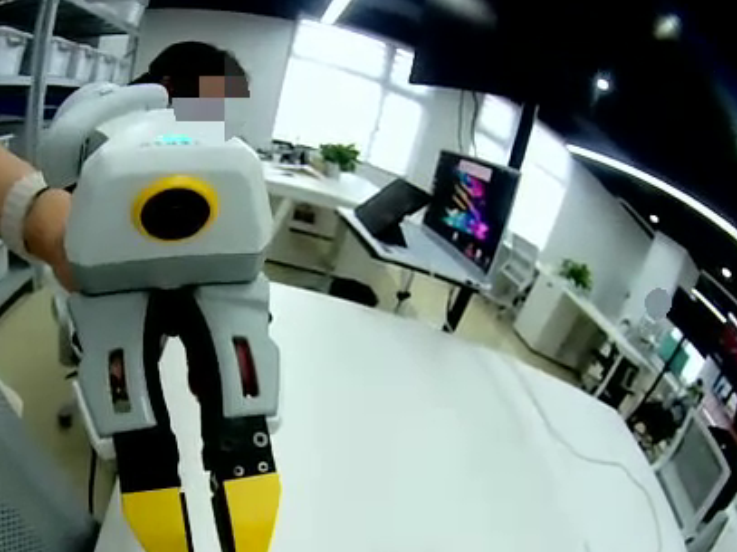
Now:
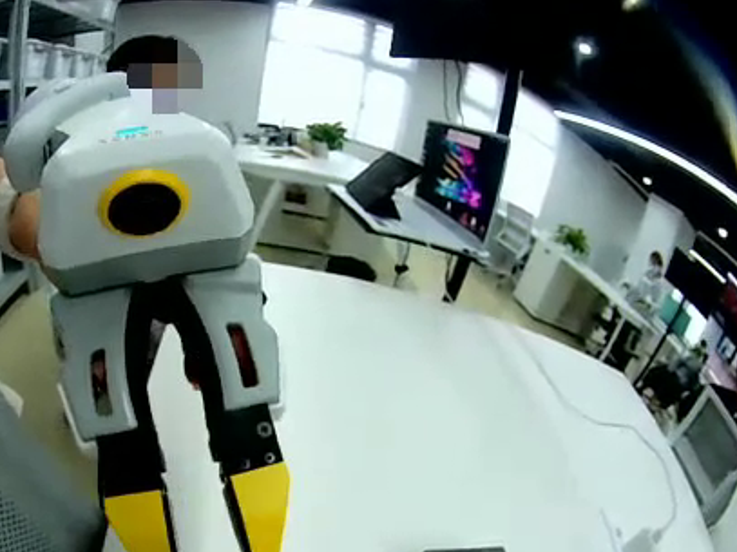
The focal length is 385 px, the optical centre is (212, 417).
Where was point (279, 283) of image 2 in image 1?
[283, 301]
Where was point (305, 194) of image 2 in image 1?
[313, 214]
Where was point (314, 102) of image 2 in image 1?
[329, 122]
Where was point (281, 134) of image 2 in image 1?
[294, 152]
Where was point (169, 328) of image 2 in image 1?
[172, 340]
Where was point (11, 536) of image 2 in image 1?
[4, 537]
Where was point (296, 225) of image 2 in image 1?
[302, 243]
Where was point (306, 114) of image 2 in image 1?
[321, 134]
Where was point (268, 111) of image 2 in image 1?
[283, 128]
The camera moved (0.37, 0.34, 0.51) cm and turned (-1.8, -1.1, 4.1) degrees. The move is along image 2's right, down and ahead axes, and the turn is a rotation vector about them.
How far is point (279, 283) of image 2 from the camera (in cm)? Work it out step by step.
Match in image 1: (283, 301)
Lens distortion: too large to triangulate
Depth: about 54.6 cm
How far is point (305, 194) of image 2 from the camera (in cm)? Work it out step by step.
Match in image 1: (313, 214)
Lens distortion: too large to triangulate
Depth: about 346.4 cm
